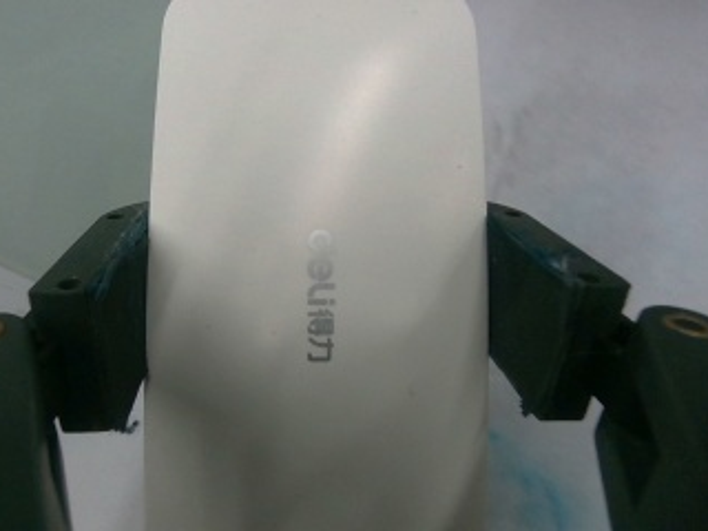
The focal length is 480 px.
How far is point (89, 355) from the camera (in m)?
0.07
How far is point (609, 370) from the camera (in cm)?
6.8
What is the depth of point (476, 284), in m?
0.09
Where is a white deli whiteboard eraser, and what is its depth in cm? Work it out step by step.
Location: (315, 392)
Endpoints: (149, 265), (483, 265)
Apparent size = 483 - 149 = 334 px
Physical size ≈ 6.2 cm
Distance = focal length · physical size / apparent size = 480 · 6.2 / 334 = 8.9 cm
